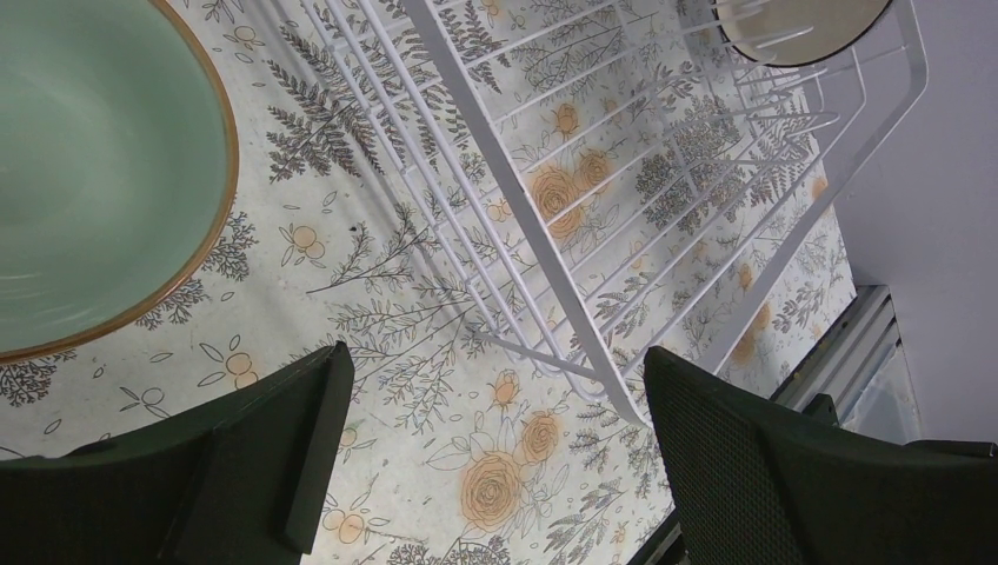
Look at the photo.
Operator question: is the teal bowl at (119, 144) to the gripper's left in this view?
Yes
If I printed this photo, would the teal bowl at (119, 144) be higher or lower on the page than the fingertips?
Higher
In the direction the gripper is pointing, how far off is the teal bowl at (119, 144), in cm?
About 7.7 centimetres
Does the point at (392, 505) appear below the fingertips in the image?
Yes
